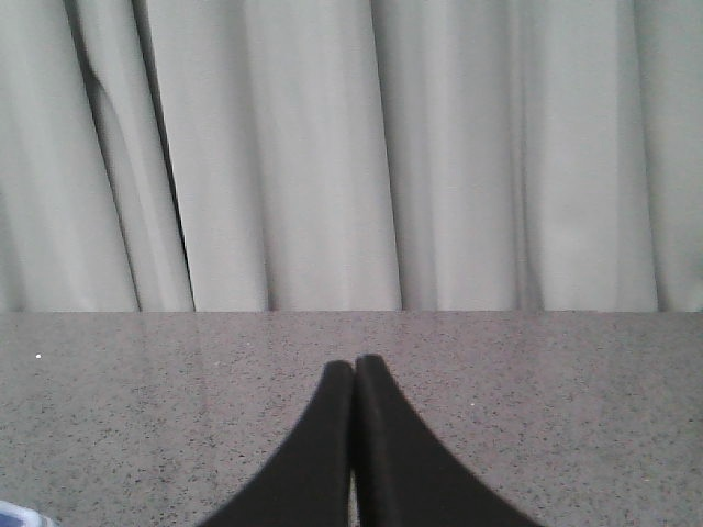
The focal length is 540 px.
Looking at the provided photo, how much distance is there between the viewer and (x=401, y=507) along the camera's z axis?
63 millimetres

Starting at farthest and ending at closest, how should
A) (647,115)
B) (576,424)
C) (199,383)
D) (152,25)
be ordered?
1. (152,25)
2. (647,115)
3. (199,383)
4. (576,424)

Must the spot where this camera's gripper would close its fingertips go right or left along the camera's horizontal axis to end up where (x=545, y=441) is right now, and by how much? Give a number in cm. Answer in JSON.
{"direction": "right", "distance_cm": 14.0}

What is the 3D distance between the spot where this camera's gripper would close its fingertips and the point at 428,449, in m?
0.04

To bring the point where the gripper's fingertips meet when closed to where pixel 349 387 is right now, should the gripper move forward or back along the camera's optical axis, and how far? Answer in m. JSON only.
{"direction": "back", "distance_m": 0.019}

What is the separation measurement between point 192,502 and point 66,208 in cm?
45.0

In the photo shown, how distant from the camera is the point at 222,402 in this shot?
479 mm

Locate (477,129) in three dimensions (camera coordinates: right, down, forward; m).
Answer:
(0.132, -0.134, 0.584)

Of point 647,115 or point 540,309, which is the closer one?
point 647,115

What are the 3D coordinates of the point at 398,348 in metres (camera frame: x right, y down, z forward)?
(0.044, 0.100, 0.558)

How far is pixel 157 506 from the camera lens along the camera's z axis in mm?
359

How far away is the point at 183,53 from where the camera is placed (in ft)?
1.96

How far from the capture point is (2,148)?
67.1cm

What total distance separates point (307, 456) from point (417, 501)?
0.061 feet

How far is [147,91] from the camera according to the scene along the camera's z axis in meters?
0.63

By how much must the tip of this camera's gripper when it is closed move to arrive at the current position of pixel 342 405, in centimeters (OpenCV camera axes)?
(-0.3, -0.6, -2.6)

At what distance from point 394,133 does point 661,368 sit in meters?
0.36

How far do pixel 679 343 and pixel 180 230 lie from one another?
0.57 metres

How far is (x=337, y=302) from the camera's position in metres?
0.67

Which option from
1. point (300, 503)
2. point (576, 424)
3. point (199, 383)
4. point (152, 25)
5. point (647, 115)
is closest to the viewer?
point (300, 503)

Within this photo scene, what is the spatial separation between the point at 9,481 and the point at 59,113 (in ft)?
1.36

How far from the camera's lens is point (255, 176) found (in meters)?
0.65

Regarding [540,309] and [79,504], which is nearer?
[79,504]

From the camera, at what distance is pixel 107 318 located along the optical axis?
2.238 feet

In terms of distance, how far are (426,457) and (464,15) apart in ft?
1.83

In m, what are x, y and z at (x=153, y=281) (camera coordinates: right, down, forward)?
(-0.261, 0.038, 0.697)

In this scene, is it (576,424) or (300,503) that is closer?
(300,503)
